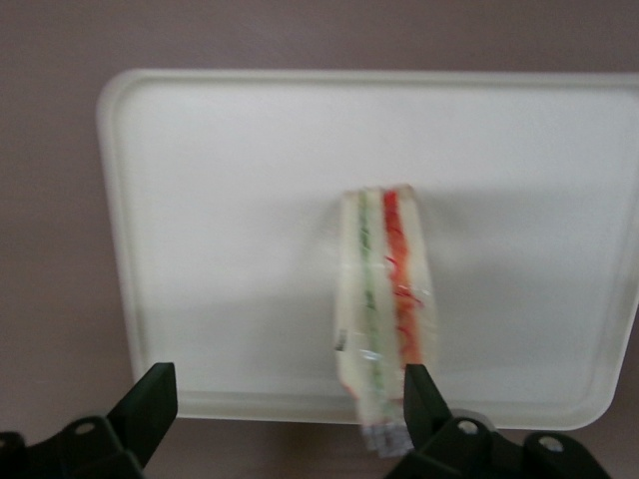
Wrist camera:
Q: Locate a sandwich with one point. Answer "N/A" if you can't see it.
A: (385, 319)
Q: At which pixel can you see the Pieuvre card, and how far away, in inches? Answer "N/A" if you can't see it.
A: N/A
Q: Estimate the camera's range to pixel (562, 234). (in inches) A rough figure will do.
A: approximately 11 inches
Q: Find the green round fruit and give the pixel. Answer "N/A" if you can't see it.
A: N/A
